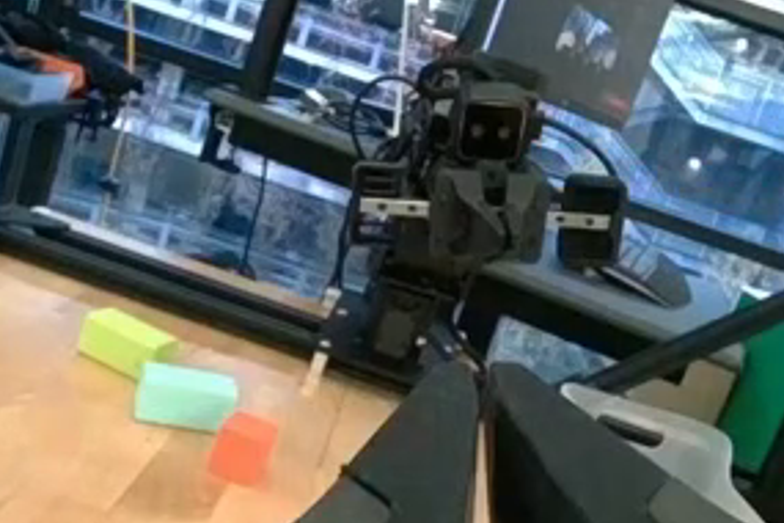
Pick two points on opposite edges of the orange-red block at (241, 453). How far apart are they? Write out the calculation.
True span ≈ 3.9 cm
Endpoints: (233, 479), (254, 416)
Apparent span = sqrt((254 - 233)^2 + (479 - 416)^2) = 66 px
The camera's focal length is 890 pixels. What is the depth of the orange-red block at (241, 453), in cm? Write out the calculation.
Distance from the camera = focal length * true span / apparent span = 890 * 3.9 / 66 = 52.6 cm
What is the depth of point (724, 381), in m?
2.975
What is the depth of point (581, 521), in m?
0.066
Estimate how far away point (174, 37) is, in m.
3.545
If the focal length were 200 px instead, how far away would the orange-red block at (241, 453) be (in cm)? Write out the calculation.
Distance from the camera = focal length * true span / apparent span = 200 * 3.9 / 66 = 11.8 cm
